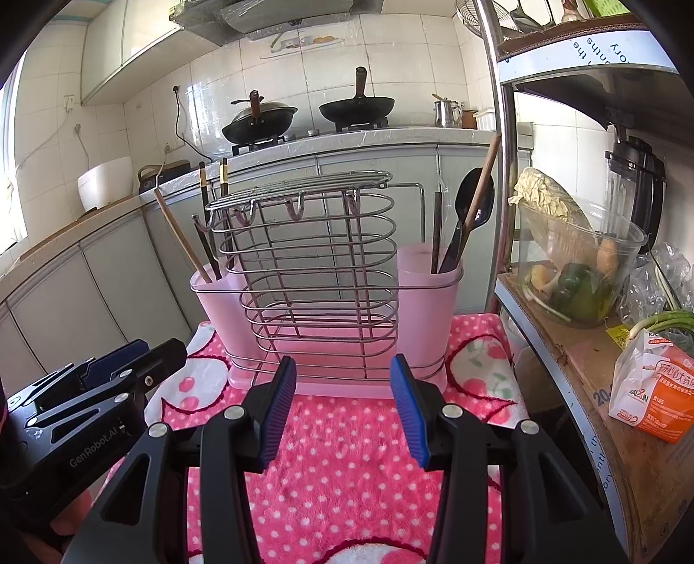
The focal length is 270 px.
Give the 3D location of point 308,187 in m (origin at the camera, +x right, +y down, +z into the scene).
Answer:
(-0.026, -0.077, 0.179)

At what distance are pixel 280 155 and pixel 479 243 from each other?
76.0cm

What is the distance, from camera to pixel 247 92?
1.043 meters

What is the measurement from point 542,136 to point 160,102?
6.310 ft

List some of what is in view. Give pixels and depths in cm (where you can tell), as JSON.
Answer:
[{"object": "pink polka-dot towel", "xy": [343, 456], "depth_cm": 23.8}, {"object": "shelf", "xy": [581, 360]}, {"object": "carton", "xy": [651, 391]}, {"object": "black spoon", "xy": [483, 210], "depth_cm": 18.5}, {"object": "blender", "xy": [638, 187]}, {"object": "wire rack", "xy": [321, 269]}]

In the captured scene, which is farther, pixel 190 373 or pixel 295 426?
pixel 190 373

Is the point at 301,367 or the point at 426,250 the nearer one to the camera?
the point at 426,250

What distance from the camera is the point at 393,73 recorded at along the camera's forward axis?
98.8 centimetres

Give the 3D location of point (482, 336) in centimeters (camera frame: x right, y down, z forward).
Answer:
(19.5, 6.0, 34.3)

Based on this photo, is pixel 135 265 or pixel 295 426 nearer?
pixel 295 426

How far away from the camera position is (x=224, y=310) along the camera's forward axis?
26.1 centimetres

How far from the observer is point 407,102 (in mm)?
1069

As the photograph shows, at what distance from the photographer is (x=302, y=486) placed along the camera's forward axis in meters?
0.212

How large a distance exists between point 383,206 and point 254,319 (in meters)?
0.674

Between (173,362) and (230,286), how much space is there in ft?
0.433

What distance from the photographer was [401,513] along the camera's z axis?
17.6cm

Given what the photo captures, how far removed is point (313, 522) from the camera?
0.175m

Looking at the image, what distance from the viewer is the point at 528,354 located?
1.483 feet
